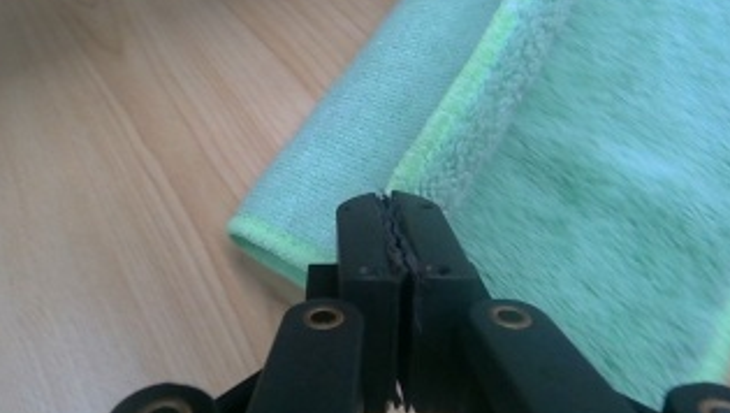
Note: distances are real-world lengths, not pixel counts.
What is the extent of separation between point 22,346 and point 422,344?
153 millimetres

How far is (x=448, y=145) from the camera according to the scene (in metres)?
0.15

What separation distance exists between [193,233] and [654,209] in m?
0.16

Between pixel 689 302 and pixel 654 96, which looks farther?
pixel 654 96

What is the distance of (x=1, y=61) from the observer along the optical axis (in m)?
0.23

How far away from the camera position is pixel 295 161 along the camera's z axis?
0.18 meters

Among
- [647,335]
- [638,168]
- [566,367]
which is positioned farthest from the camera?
[638,168]

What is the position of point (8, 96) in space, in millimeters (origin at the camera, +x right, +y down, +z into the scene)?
(-160, -49, 217)

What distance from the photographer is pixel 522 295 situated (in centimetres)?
16.2

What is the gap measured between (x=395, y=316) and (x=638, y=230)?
12.7 cm

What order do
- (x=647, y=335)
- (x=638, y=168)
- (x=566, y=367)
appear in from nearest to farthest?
(x=566, y=367) → (x=647, y=335) → (x=638, y=168)

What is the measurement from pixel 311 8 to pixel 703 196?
0.17 metres

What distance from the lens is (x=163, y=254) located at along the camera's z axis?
176 mm

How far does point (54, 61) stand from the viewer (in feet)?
0.74

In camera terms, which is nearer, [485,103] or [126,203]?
[485,103]

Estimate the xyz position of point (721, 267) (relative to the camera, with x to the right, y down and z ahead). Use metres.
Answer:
(0.113, 0.019, 0.164)

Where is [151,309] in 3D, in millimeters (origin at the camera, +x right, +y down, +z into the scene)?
(-72, 35, 166)

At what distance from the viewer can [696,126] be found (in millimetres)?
189

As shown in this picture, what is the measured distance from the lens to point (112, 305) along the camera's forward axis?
16.7cm

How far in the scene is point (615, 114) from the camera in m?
0.19

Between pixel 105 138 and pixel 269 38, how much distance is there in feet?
0.27

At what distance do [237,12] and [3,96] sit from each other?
11.2 centimetres

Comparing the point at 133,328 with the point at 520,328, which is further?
the point at 133,328
